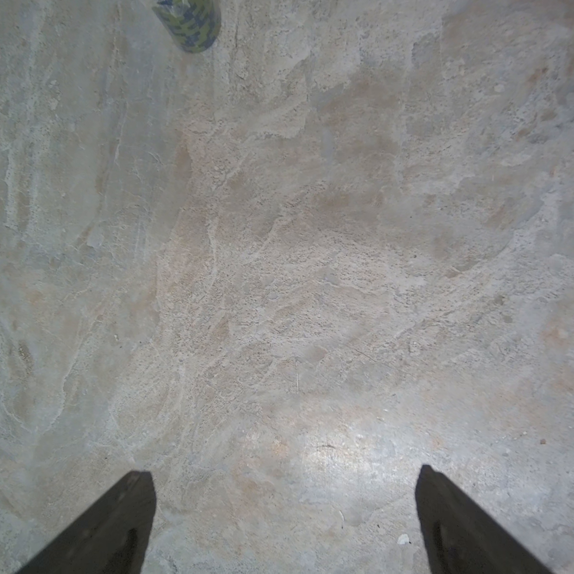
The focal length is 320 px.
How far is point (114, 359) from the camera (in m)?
0.27
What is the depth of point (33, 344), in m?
0.28
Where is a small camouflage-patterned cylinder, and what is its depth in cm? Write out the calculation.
Location: (201, 28)
Endpoints: (165, 26), (220, 26)
Apparent size = 220 - 165 = 55 px
Actual size ≈ 3.7 cm
Distance = focal length × actual size / apparent size = 320 × 3.7 / 55 = 21.5 cm
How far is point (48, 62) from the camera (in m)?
0.26
